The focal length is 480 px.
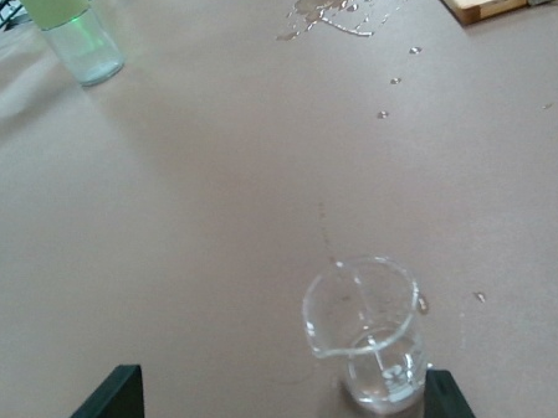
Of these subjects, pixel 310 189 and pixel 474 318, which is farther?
pixel 310 189

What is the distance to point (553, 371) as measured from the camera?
20.1 cm

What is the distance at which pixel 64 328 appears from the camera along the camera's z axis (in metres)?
0.338

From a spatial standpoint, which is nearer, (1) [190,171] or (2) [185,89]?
(1) [190,171]

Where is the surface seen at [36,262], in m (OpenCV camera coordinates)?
(-0.196, 0.043, 0.407)

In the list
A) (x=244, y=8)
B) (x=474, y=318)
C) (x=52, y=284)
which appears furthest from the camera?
(x=244, y=8)

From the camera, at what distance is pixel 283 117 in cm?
43.7

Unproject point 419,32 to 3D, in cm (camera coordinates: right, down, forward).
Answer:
(13.9, -17.5, 46.4)

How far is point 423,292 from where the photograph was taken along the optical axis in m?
0.254

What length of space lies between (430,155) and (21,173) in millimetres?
438

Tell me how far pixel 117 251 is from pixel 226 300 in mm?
122

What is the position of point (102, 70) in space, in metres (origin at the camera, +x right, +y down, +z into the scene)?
(-0.237, -0.188, 0.667)

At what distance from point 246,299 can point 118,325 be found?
0.294 feet

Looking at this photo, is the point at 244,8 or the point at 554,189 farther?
the point at 244,8

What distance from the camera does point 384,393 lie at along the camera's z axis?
0.222 metres

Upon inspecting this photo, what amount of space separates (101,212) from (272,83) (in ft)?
0.677

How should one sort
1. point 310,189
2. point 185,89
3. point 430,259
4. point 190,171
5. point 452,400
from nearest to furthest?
1. point 452,400
2. point 430,259
3. point 310,189
4. point 190,171
5. point 185,89

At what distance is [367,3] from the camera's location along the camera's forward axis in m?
0.559

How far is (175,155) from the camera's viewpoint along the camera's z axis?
454 mm

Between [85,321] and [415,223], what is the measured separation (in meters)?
0.228

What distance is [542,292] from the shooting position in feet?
0.751

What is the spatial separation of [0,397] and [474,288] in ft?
0.958

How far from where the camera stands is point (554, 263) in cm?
23.7
